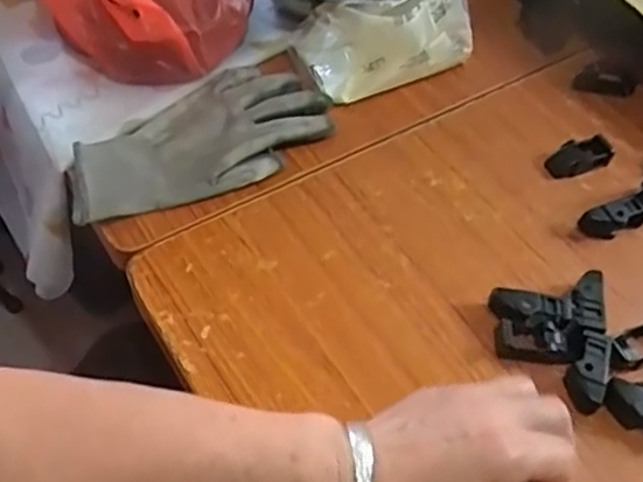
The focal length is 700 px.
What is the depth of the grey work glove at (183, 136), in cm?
55.5
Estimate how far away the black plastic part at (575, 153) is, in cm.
55.8
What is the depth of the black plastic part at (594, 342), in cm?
46.2
